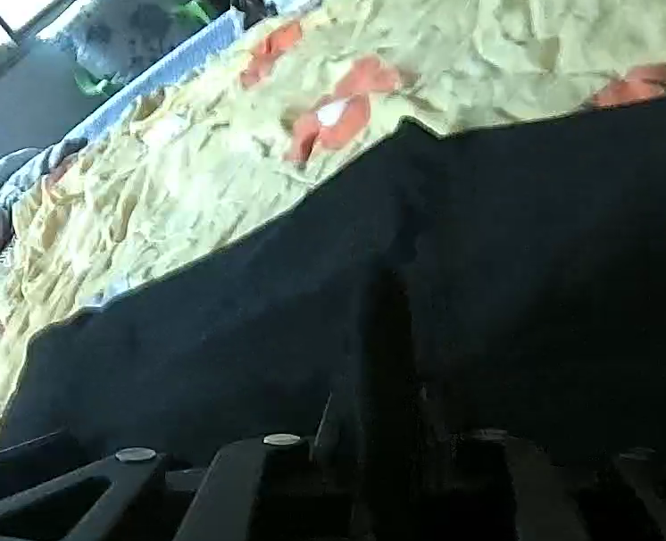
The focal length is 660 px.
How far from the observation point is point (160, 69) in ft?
4.983

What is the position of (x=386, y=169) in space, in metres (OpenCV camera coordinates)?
(0.020, -0.038, 0.249)

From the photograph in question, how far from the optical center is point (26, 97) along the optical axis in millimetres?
2346

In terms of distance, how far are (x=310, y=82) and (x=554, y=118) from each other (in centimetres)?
28.4

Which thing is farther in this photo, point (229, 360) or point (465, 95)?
point (465, 95)

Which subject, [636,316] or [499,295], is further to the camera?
[499,295]

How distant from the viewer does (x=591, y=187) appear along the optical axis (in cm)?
17.5

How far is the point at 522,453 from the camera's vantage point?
9.0 centimetres

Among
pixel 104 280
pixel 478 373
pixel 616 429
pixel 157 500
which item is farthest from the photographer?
pixel 104 280

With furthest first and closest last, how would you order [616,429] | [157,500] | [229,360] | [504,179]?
[229,360]
[504,179]
[616,429]
[157,500]

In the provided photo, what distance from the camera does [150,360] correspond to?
29.2 centimetres

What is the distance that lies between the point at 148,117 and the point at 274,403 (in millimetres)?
765

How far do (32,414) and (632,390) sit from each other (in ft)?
1.004

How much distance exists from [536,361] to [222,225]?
10.62 inches

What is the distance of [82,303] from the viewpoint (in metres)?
0.469

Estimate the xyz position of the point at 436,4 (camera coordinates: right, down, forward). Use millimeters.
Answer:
(69, -183, 429)

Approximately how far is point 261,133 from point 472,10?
0.180 meters

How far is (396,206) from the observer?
23.4 centimetres

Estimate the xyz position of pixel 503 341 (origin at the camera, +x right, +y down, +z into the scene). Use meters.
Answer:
(0.042, 0.018, 0.161)

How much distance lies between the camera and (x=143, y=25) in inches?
93.31

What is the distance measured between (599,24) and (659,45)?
0.047 m

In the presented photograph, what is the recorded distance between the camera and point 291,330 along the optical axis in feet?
0.761

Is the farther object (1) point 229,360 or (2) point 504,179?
(1) point 229,360
